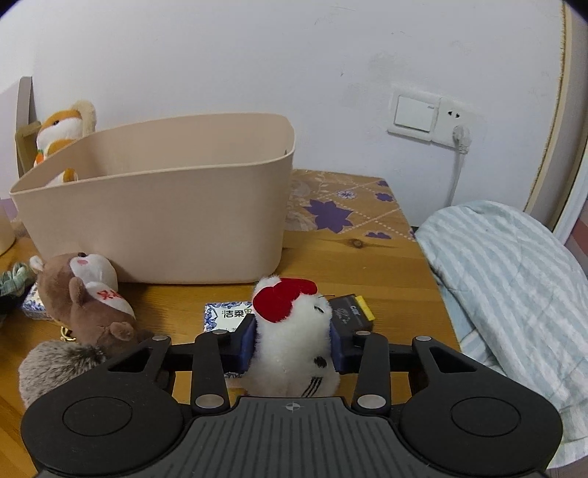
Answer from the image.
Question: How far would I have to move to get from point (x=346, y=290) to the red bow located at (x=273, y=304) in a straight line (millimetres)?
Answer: Around 136 mm.

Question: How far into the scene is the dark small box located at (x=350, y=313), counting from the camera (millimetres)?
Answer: Around 191 mm.

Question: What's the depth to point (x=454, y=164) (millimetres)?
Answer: Around 441 mm.

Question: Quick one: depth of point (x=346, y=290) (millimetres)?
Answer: Around 254 mm.

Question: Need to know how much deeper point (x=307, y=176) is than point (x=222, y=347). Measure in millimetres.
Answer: Around 355 mm.

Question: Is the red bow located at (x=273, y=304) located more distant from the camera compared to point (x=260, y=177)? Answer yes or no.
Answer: No.

